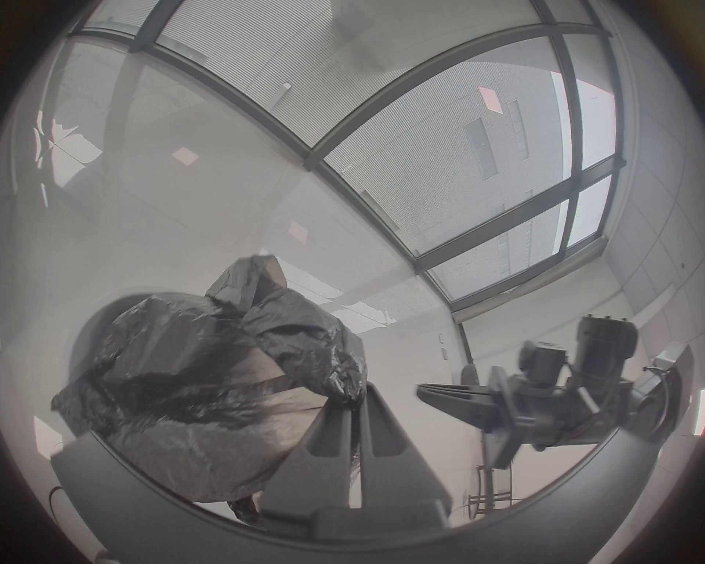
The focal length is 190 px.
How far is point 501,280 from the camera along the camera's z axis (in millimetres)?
2254

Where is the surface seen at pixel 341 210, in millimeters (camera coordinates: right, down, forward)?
(-71, -467, 1156)

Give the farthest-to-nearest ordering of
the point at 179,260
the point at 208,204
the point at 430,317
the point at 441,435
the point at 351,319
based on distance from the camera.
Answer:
the point at 430,317, the point at 441,435, the point at 351,319, the point at 208,204, the point at 179,260

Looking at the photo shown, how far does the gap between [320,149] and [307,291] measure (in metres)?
0.85

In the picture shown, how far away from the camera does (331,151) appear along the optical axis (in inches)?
37.84

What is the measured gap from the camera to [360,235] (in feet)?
4.01

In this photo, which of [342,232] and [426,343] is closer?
[342,232]

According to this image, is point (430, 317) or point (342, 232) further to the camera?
point (430, 317)

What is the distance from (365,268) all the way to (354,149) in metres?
0.76

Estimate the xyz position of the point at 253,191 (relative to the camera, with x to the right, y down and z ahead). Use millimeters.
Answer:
(-384, -357, 638)

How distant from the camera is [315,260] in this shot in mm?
779

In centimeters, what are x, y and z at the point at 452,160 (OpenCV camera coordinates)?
(68.8, -85.6, 107.1)

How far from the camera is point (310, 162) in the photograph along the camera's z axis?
101.2 cm

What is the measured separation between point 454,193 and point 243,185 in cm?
143.1

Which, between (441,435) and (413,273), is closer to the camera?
(441,435)

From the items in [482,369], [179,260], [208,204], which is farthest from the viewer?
[482,369]

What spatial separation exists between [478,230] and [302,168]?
1602 millimetres

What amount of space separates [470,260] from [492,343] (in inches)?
54.01

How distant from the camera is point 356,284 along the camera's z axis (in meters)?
0.95

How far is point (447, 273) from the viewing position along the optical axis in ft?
6.87

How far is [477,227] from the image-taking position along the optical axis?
155.4 cm

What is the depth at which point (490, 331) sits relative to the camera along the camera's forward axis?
237.0cm

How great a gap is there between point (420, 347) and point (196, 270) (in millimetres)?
1327
